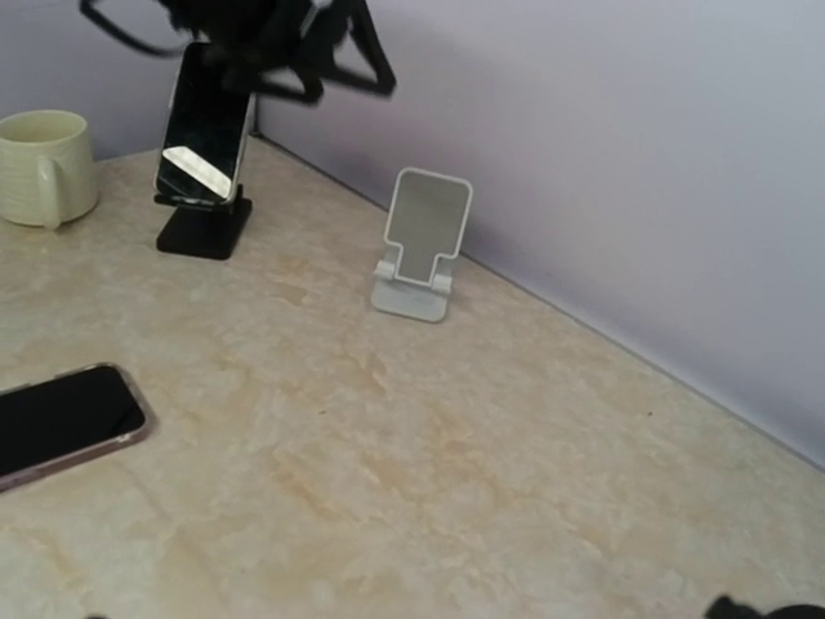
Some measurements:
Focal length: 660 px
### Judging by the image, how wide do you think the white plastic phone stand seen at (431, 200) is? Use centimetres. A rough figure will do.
6 centimetres

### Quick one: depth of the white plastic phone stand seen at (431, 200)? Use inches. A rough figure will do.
22 inches

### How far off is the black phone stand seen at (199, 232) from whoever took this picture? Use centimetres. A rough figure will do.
61 centimetres

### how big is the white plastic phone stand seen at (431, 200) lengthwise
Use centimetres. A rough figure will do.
12 centimetres

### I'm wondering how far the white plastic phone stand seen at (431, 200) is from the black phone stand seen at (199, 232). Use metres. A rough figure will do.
0.22 metres

